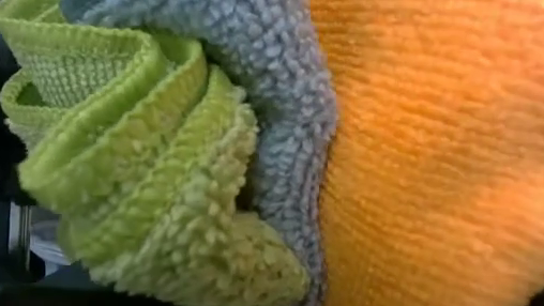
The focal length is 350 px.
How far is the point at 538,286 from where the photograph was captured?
0.183ft

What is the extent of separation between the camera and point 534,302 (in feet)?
0.183

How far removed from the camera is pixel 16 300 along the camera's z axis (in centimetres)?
3.7

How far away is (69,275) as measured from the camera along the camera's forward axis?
60 mm

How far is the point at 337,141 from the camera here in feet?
0.238
